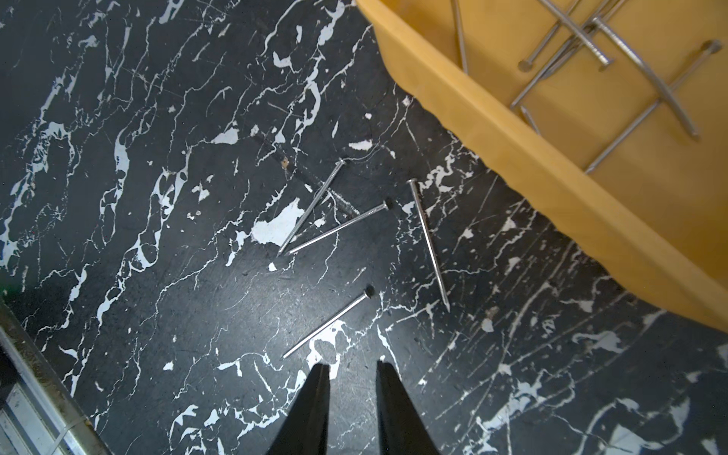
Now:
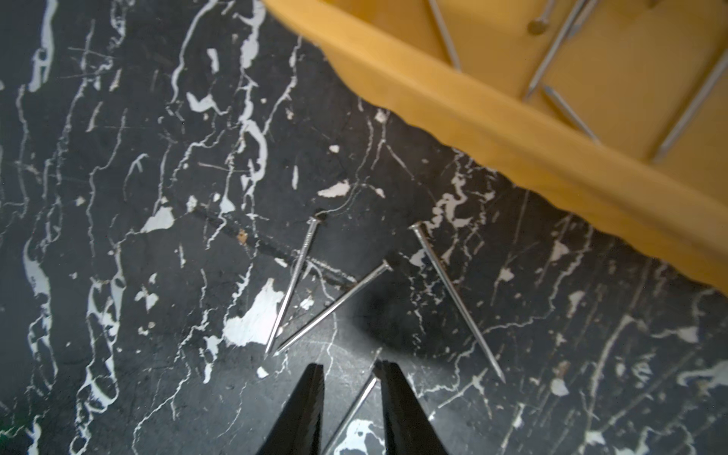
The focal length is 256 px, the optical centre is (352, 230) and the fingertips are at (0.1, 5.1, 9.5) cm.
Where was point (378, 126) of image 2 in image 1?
[403, 107]
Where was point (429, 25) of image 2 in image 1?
[454, 49]
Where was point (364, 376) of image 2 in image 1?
[348, 287]
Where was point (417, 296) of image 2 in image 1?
[401, 235]
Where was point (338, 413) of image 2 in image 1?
[322, 311]
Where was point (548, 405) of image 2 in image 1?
[477, 337]
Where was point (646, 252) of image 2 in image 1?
[568, 240]
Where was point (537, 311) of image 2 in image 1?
[484, 265]
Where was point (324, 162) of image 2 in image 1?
[358, 124]
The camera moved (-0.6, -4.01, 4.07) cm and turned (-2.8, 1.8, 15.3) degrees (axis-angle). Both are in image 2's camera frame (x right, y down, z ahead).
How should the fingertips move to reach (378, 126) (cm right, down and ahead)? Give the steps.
Same point in image 1: (403, 107)
Lens distortion: small, but non-square pixels can throw off triangulation
Depth by eye: about 11.5 cm
Right of the camera: about 1.2 cm
Down from the camera: about -4.4 cm
Offset = (right, down, depth) - fingertips = (1.2, -4.4, 11.5) - (0.1, 5.1, 9.5) = (1.1, -9.5, 2.0) cm
If I closed now, would that point be between the fingertips? no
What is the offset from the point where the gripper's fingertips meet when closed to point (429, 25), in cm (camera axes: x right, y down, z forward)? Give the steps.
Same point in image 1: (454, 49)
Lens distortion: small, but non-square pixels can throw off triangulation
Depth by eye: about 10.4 cm
Right of the camera: about 3.1 cm
Down from the camera: about -7.8 cm
Offset = (right, down, depth) - fingertips = (3.1, -7.8, 10.4) - (0.1, 5.1, 9.5) = (3.0, -12.9, 0.9) cm
If I closed now, would that point be between the fingertips? no
